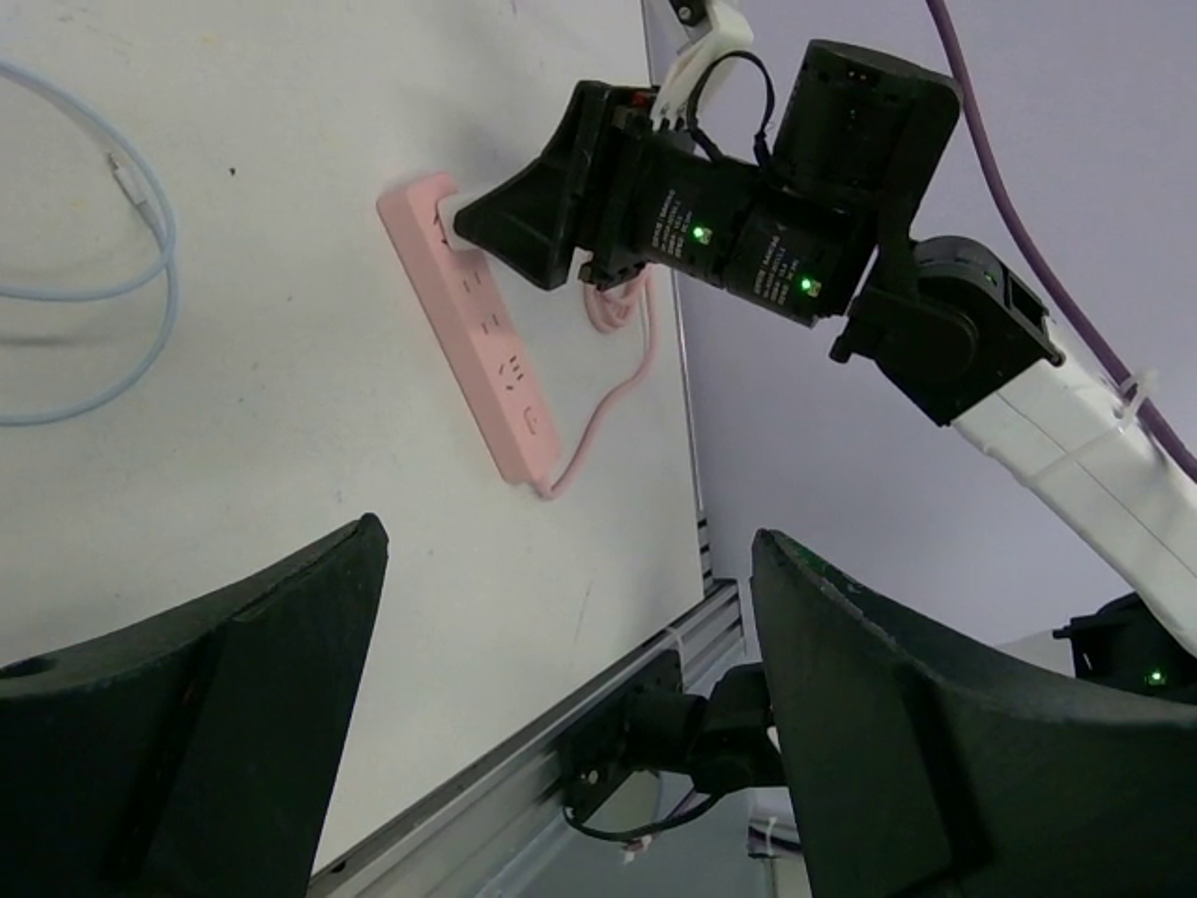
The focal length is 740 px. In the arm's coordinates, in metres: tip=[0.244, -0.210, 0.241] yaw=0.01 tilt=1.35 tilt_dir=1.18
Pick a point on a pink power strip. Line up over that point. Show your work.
Pink power strip: at (455, 285)
Spot straight below the gripper: (31, 570)
Gap right in the image ≈ 0.177 m
Gap up in the image ≈ 0.180 m
Image right, in the arm's axes = (cos(yaw), sin(yaw)) = (cos(0.01), sin(0.01)) = (1.000, 0.010)
Image up, in the arm's axes = (-sin(yaw), cos(yaw)) = (-0.010, 1.000)
Move = gap right * image right + gap up * image up = 0.177 * (1.000, 0.010) + 0.180 * (-0.010, 1.000) = (0.175, 0.182) m
Goal = tip + move = (0.244, -0.210) + (0.175, 0.182) = (0.419, -0.028) m
Distance to move = sqrt(0.175^2 + 0.182^2) = 0.252 m
Already lined up (within 0.02 m)? 0.252 >= 0.02, so no
